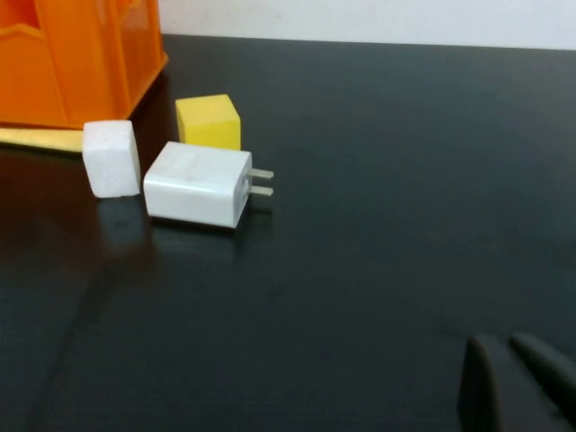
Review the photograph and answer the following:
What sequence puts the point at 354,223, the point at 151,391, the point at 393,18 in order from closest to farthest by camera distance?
1. the point at 151,391
2. the point at 354,223
3. the point at 393,18

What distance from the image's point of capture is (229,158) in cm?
32.0

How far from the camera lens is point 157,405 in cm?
22.9

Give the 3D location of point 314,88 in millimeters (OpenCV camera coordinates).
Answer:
(29, -113, 458)

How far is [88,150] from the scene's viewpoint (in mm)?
314

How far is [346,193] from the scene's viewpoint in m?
0.352

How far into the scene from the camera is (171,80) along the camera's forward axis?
17.79 inches

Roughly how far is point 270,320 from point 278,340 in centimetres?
1.2

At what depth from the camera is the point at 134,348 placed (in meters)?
0.249

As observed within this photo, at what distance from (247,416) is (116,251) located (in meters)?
0.119

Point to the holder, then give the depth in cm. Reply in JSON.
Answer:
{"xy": [81, 64], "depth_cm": 33.6}

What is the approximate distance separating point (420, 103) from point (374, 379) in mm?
278

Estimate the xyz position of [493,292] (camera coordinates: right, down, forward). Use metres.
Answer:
(0.115, 0.038, 0.295)

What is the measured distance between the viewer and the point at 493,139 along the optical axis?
0.420 metres

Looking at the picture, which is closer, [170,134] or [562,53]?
[170,134]

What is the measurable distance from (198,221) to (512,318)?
177mm

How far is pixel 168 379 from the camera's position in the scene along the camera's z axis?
0.239 metres

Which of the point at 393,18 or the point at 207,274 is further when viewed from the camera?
the point at 393,18
